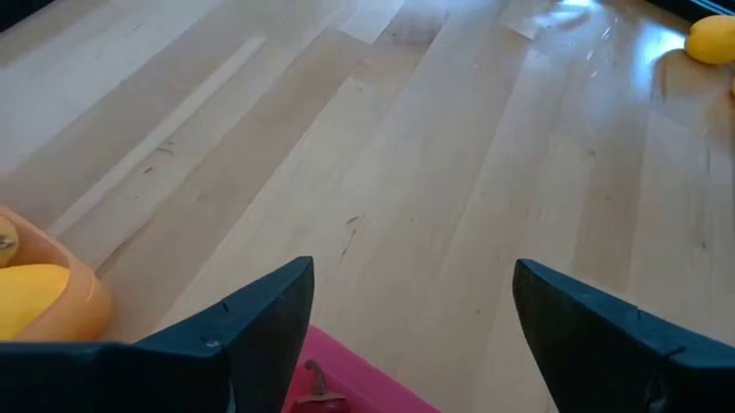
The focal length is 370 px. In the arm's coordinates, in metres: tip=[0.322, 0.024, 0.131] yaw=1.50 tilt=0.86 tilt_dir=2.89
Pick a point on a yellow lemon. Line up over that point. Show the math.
Yellow lemon: pixel (31, 282)
Going straight down, the gripper lands at: (342, 346)
Gap right in the picture: about -0.150 m
Gap up in the picture: about 0.015 m
Picture right, in the arm's axes = (cos(yaw), sin(yaw)) = (cos(1.50), sin(1.50)) = (0.071, 0.997)
Picture up, in the arm's axes = (-sin(yaw), cos(yaw)) = (-0.997, 0.071)
Move = gap right * picture right + gap up * picture up = -0.150 * (0.071, 0.997) + 0.015 * (-0.997, 0.071) = (-0.026, -0.148) m
New position = tip + move = (0.322, 0.024) + (-0.026, -0.148) = (0.296, -0.124) m
Length of the move = sqrt((-0.026)^2 + (-0.148)^2) = 0.150 m
Lined up to begin with (within 0.02 m)? 0.150 >= 0.02, so no
